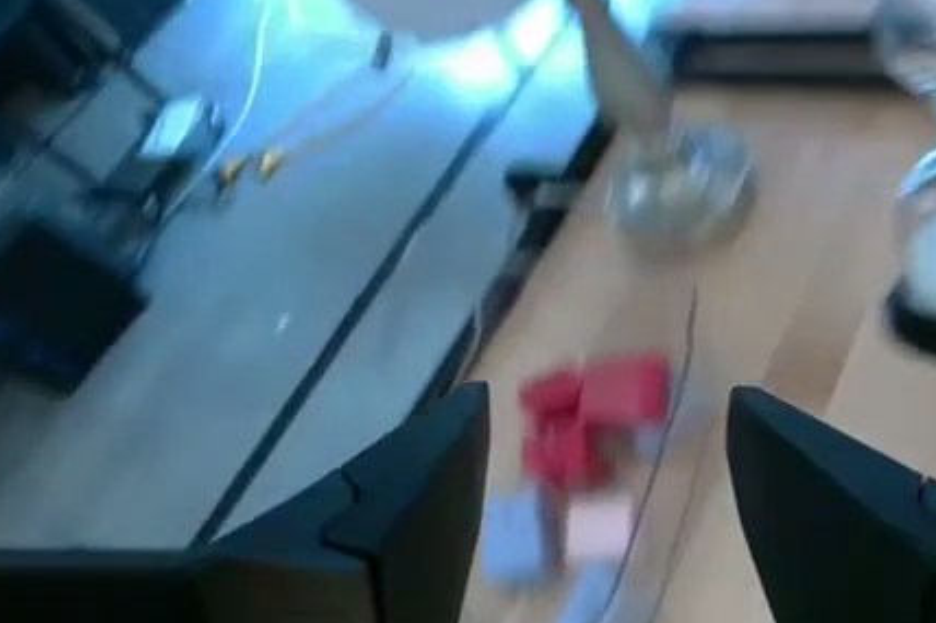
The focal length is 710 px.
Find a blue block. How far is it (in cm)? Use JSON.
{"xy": [517, 538], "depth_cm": 47.5}
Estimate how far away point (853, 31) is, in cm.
62.7
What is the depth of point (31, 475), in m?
2.384
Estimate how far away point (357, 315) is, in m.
2.103
